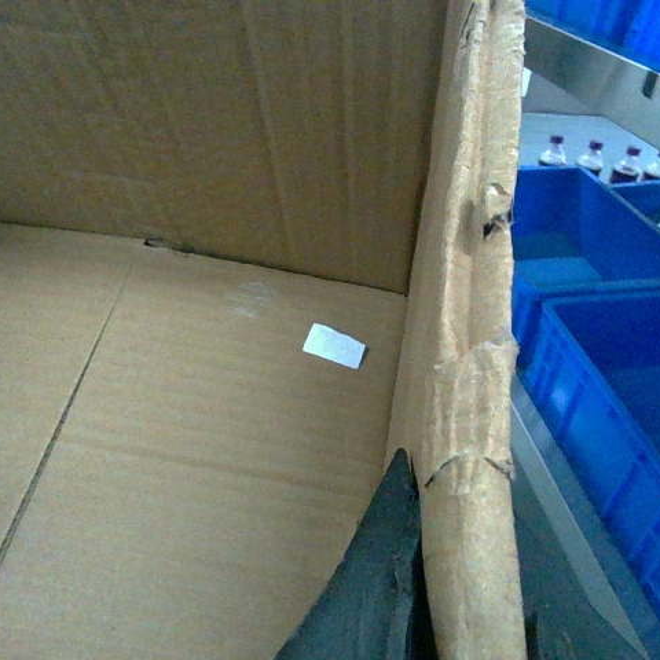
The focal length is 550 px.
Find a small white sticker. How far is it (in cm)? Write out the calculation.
Position in the image: (325, 343)
Endpoints: (308, 336), (362, 355)
Size in pixels = √((362 - 308)² + (355 - 336)²) = 57 px
True size ≈ 3.1 cm
Distance = focal length × true size / size in pixels = 550 × 3.1 / 57 = 29.9 cm
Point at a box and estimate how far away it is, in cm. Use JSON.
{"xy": [154, 473], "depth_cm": 25.1}
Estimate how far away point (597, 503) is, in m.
0.743
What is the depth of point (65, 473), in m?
0.249
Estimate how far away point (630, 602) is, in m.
0.670
